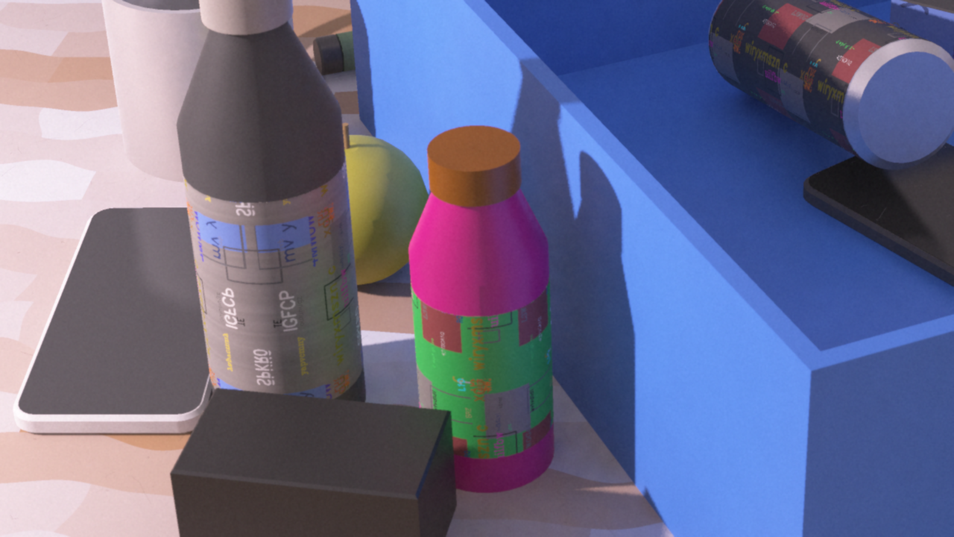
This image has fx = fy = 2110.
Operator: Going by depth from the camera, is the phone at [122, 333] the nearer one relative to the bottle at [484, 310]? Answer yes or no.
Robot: no
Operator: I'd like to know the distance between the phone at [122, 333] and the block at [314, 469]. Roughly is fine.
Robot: 0.16 metres
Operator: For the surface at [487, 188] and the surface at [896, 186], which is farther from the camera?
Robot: the surface at [896, 186]
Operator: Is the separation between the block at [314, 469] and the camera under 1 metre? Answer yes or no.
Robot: yes
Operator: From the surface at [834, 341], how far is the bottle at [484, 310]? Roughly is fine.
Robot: 0.17 metres
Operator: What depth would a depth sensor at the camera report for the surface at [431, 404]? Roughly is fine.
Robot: 0.71 metres
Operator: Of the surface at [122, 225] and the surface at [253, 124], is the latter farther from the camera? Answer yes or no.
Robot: no
